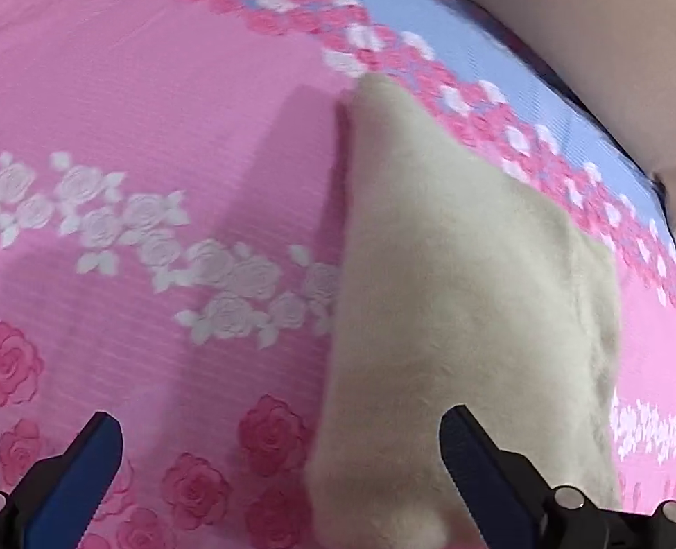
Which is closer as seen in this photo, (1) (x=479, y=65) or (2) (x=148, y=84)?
(2) (x=148, y=84)

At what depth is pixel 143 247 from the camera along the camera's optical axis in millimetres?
199

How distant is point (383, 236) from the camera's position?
0.679ft

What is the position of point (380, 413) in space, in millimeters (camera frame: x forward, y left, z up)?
(164, -18, -55)

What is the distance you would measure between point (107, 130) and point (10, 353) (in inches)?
5.25

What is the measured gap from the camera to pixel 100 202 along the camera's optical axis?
0.195 m

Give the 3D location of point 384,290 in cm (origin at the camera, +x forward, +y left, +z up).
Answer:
(19.2, -2.1, -0.7)

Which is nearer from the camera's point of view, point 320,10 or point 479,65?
point 320,10

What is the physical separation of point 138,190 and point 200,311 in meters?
0.074

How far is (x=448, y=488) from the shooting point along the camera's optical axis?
149 mm

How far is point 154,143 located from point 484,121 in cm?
31.6

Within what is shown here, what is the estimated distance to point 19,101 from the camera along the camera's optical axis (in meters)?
0.184

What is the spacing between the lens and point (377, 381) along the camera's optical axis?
0.172m

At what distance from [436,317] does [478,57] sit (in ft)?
1.329

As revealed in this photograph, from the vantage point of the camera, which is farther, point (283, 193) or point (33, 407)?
point (283, 193)

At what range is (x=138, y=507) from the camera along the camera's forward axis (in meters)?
0.158

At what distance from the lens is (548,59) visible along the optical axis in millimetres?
521

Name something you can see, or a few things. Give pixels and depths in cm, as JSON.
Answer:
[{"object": "sheet", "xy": [37, 174], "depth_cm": 18.0}]
